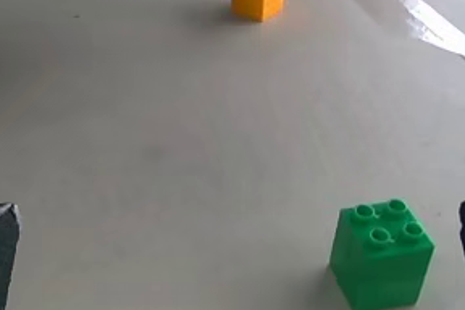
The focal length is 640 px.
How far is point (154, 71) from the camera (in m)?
0.44
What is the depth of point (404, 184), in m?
0.35
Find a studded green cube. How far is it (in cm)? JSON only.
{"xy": [381, 254], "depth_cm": 26.1}
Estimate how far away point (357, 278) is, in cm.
27.1
